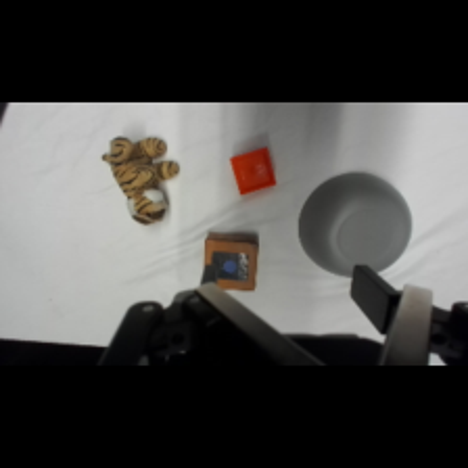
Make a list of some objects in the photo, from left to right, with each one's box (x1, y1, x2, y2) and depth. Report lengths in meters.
- tiger plush toy: [102, 138, 180, 224], 0.374 m
- brown box: [205, 234, 259, 290], 0.419 m
- red square container: [230, 148, 276, 194], 0.370 m
- gray bowl: [299, 173, 412, 276], 0.366 m

